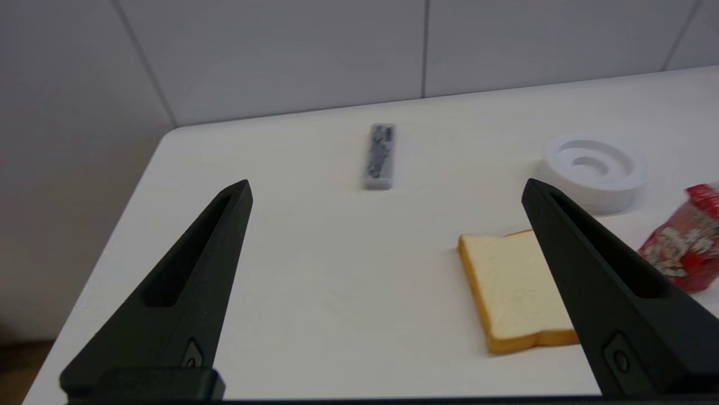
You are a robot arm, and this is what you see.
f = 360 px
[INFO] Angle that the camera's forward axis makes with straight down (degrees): 47
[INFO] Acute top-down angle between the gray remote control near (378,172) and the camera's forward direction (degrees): 11
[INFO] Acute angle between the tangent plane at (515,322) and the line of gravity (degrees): 89
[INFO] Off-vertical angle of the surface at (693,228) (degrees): 6
